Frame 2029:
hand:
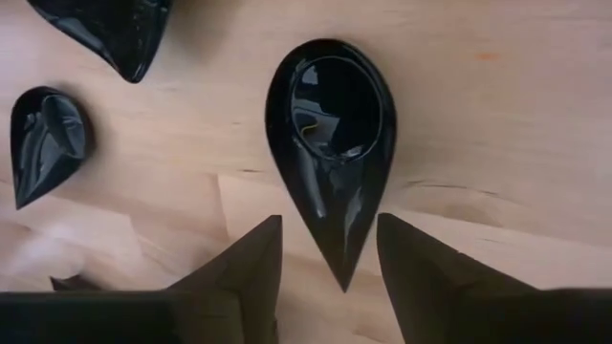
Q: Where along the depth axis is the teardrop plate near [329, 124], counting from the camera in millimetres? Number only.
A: 117
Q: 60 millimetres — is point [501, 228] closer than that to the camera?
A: no
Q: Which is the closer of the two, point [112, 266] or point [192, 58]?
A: point [192, 58]
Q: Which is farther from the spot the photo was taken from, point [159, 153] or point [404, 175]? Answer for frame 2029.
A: point [159, 153]
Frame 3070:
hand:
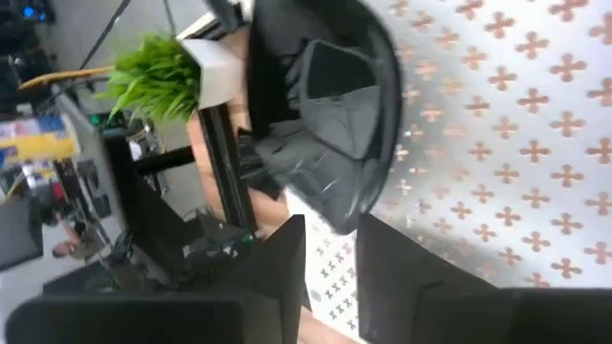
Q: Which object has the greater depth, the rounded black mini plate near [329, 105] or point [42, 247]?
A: point [42, 247]
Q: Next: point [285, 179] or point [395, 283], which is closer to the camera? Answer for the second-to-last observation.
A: point [395, 283]
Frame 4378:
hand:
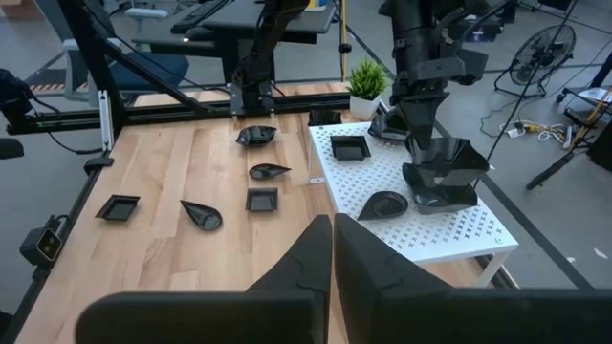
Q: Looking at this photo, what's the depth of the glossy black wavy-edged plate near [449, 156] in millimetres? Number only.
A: 398
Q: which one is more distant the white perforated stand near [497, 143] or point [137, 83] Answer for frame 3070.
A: point [137, 83]
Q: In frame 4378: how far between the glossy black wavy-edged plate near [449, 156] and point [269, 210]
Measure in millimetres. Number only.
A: 347
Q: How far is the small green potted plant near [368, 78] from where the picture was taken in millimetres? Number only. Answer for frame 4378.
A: 809
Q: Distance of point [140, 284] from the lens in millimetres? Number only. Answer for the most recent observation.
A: 498
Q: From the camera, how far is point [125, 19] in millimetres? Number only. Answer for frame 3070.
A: 2922
